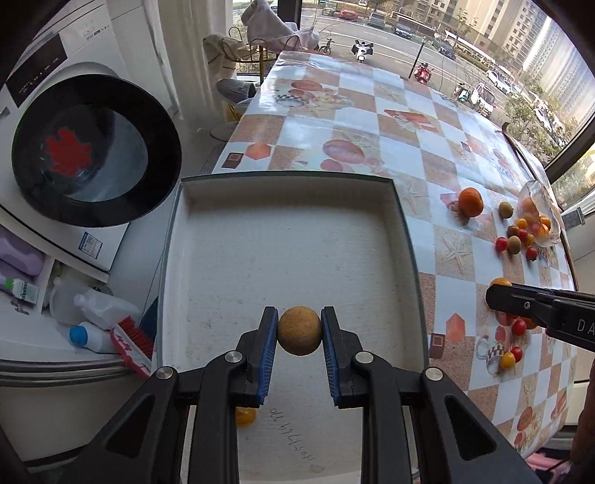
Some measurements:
Operator: Which has the larger distance to the camera, the small orange-yellow fruit at 245,416 or the round brown fruit at 299,330?
Robot: The small orange-yellow fruit, by depth.
Operator: Which has the larger distance to the camera, the spot at pixel 370,118 or the white box lid tray at 283,238?
Robot: The spot at pixel 370,118, by depth.
Operator: Which has the larger distance to the camera, the spot at pixel 414,346 or the spot at pixel 390,234?
Robot: The spot at pixel 390,234, by depth.
Operator: Which has the larger distance to the camera, the spot at pixel 489,329 or the spot at pixel 405,382?
Robot: The spot at pixel 489,329, by depth.
Operator: Which has the larger distance to the camera, the spot at pixel 238,290 or the spot at pixel 330,192?
Robot: The spot at pixel 330,192, by depth.
Operator: What is the distance between the spot at pixel 405,382 and the small orange-yellow fruit at 245,416, measured point to point, in cm? Round it.
Robot: approx 13 cm
